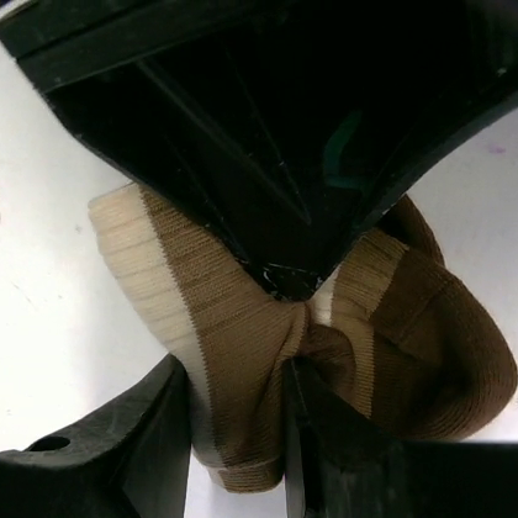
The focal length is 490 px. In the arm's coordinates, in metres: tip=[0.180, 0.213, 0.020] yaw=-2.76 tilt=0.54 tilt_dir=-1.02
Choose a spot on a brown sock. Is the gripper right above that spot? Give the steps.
Brown sock: at (369, 333)
Where the gripper would land: (238, 353)
Gap right in the picture ≈ 0.038 m
Gap up in the picture ≈ 0.009 m
Picture right, in the arm's axes = (cos(yaw), sin(yaw)) = (cos(-2.76), sin(-2.76)) = (-0.928, -0.372)
Picture up, in the arm's axes = (-sin(yaw), cos(yaw)) = (0.372, -0.928)
Move = gap right * picture right + gap up * picture up = 0.038 * (-0.928, -0.372) + 0.009 * (0.372, -0.928) = (-0.032, -0.022) m
Target = tip + move = (0.180, 0.213) + (-0.032, -0.022) = (0.148, 0.191) m
Distance to move = sqrt((-0.032)^2 + (-0.022)^2) = 0.039 m
Lined up (within 0.02 m)? 0.039 >= 0.02, so no
